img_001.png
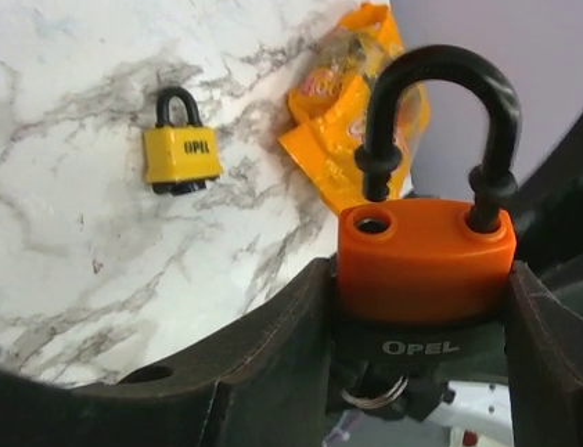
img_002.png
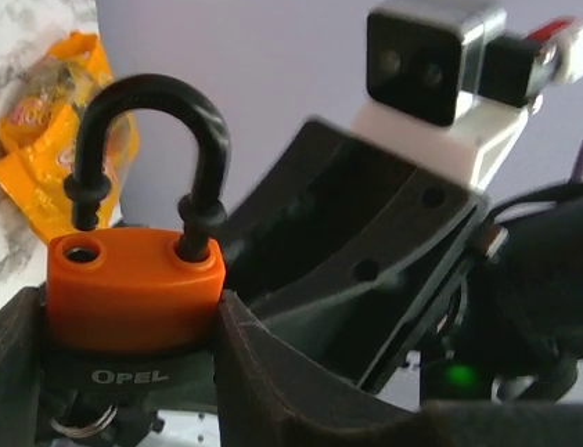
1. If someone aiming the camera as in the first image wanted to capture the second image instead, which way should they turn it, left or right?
right
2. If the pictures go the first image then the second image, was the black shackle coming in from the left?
no
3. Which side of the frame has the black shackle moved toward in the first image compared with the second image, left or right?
right
